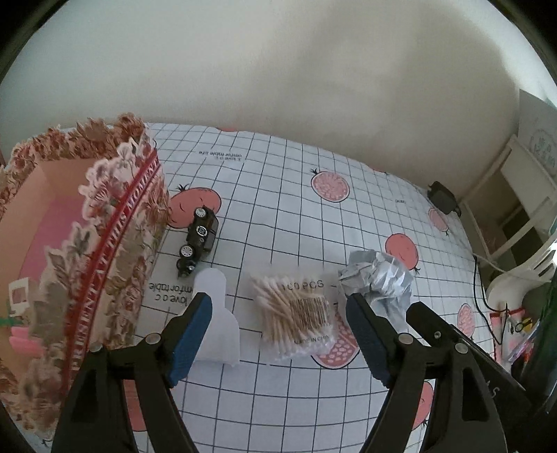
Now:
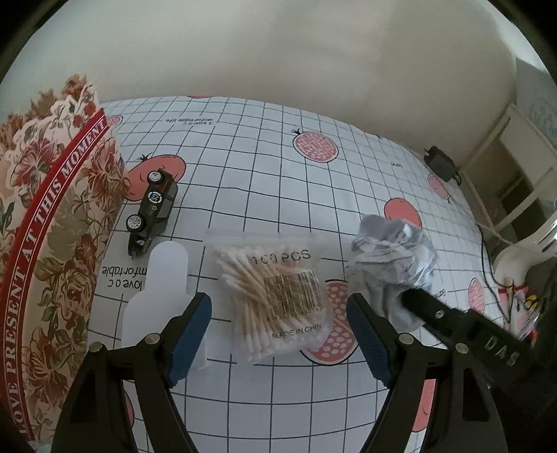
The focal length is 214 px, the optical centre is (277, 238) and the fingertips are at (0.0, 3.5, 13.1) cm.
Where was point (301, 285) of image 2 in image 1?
[316, 306]
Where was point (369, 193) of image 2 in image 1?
[374, 230]
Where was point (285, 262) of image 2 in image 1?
[305, 289]
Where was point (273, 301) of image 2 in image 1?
[295, 317]
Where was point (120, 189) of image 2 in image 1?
[165, 217]
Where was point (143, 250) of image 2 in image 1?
[190, 273]
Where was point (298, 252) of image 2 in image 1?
[315, 282]
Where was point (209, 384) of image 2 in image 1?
[240, 380]
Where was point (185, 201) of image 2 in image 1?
[222, 233]
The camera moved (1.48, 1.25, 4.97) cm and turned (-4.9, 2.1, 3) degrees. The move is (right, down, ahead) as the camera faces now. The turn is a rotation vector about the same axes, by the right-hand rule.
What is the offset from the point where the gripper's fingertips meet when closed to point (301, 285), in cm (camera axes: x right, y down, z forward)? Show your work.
Same point in image 1: (316, 306)
Lens distortion: small
Corrected for the turn = (316, 306) rotated by (4.9, -2.1, -3) degrees = (310, 284)
Shift in x = 310 - 301 = 9 px, too small to triangulate
Depth ≈ 13.9 cm
Right of the camera = (x - centre x) * depth / focal length = (301 - 277) * 13.9 / 214 = 1.6 cm
Down from the camera = (y - centre y) * depth / focal length = (285 - 238) * 13.9 / 214 = 3.1 cm
Offset = (right, down, depth) - fingertips = (1.6, 3.1, 13.9) - (0.0, 3.5, 13.1) = (1.6, -0.4, 0.8) cm
Would closing now pinch that exact spot? maybe
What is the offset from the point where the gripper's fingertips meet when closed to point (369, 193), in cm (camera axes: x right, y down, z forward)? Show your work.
Same point in image 1: (374, 230)
Lens distortion: too large to triangulate
Depth ≈ 25.0 cm
Right of the camera ≈ 11.7 cm
Down from the camera ≈ -5.7 cm
Offset = (right, down, depth) - fingertips = (11.7, -5.7, 25.0) - (0.0, 3.5, 13.1) = (11.7, -9.2, 11.9) cm
Would closing now pinch that exact spot? no
